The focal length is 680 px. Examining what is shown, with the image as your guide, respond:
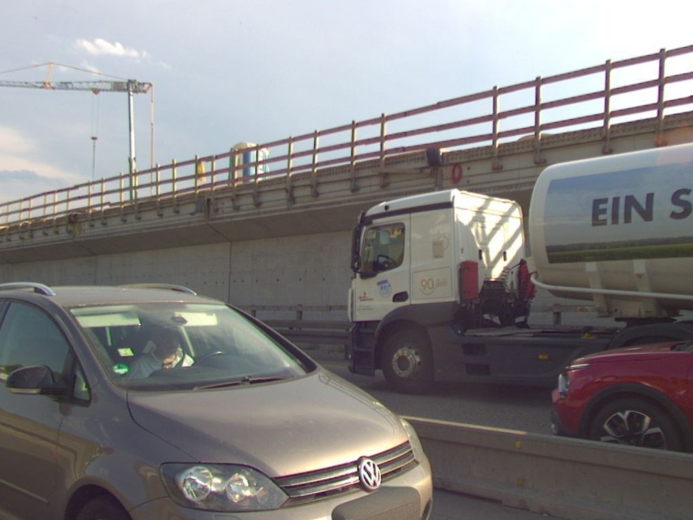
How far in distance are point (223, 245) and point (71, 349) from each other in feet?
68.0

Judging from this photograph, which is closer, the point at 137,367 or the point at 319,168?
the point at 137,367

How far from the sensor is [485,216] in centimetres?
996

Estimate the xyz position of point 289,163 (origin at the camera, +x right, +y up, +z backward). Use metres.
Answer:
(-1.79, 2.95, -21.53)

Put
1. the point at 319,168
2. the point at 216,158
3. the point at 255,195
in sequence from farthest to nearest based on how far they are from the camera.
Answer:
the point at 216,158
the point at 255,195
the point at 319,168

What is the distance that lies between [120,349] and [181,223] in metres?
21.0

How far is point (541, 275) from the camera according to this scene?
431 inches

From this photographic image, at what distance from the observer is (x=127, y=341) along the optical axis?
210 inches

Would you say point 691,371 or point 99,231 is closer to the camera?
point 691,371

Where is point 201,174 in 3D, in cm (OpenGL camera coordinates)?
(-526, 300, -2475)

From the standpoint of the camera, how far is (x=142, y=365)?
5.32 m

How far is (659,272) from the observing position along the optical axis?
8.39m

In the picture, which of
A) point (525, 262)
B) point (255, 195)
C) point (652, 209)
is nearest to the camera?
point (652, 209)

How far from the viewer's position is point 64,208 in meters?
31.1

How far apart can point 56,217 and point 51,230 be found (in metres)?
0.88

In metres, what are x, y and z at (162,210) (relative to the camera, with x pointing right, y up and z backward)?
(-7.12, 1.82, -26.36)

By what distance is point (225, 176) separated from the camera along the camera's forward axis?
27901mm

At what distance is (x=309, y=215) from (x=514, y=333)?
12.3 m

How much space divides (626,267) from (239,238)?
17.8 metres

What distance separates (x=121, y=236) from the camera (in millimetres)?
28366

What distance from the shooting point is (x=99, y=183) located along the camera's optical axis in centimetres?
2949

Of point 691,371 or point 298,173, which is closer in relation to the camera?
point 691,371

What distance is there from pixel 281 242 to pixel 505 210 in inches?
539
